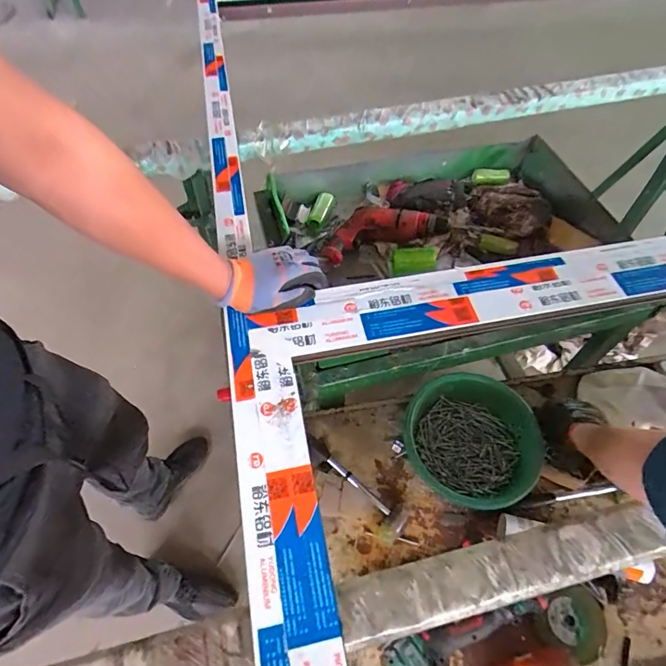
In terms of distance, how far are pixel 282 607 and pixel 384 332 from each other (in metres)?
0.33

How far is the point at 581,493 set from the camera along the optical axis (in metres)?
0.73

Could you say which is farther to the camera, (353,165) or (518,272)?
(353,165)

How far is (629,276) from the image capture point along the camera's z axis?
0.63 m

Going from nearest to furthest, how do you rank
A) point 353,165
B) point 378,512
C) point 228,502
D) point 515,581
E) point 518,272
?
point 515,581, point 518,272, point 378,512, point 353,165, point 228,502

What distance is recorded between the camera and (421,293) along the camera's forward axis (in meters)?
0.60

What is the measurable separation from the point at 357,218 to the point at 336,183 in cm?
14.1

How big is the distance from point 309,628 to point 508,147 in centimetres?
109.1

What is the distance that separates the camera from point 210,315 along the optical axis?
145.5 cm

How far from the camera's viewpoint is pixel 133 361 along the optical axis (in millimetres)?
1530

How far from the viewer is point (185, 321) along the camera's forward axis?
1485 mm

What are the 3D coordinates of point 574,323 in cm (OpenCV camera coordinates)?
(44.2, -1.7, 78.1)

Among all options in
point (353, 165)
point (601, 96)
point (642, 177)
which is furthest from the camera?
point (642, 177)

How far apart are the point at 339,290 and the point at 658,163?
159.1 cm

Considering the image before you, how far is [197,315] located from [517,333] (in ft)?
3.45

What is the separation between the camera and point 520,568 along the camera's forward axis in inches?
18.47

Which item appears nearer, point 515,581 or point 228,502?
point 515,581

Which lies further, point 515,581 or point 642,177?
point 642,177

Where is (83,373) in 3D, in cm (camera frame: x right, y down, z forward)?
(-37.2, 6.1, 63.8)

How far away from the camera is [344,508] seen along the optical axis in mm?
731

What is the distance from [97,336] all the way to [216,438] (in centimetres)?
55.2

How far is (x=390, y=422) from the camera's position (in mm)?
828

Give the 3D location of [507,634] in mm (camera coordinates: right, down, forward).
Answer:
(261, 452, 641)
